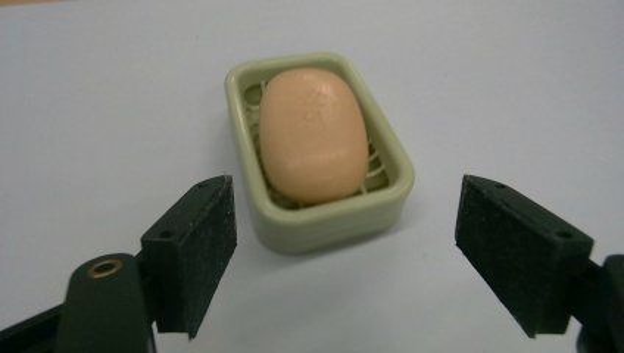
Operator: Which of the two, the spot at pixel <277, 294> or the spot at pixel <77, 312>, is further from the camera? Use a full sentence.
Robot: Between the spot at pixel <277, 294> and the spot at pixel <77, 312>, the object deeper in the scene is the spot at pixel <277, 294>.
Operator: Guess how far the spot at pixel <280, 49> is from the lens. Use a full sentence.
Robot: Looking through the camera, the spot at pixel <280, 49> is about 27.2 centimetres away.
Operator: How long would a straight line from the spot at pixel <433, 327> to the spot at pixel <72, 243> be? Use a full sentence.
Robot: The distance from the spot at pixel <433, 327> to the spot at pixel <72, 243> is 18.8 centimetres.
